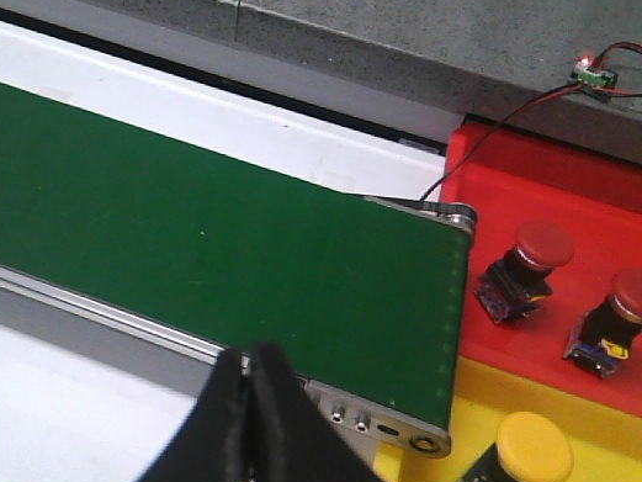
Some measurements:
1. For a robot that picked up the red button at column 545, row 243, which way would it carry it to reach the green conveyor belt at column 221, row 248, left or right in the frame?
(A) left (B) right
A
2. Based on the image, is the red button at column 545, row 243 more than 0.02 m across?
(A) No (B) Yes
B
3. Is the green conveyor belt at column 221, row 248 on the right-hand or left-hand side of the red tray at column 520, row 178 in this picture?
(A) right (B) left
B
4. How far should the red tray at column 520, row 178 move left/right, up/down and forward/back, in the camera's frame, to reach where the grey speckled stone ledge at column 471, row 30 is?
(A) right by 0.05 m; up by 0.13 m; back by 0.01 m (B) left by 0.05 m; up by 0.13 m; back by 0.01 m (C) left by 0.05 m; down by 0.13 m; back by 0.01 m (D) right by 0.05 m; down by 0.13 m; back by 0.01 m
B
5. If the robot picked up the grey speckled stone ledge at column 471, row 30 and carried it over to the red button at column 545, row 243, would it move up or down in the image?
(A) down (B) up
A
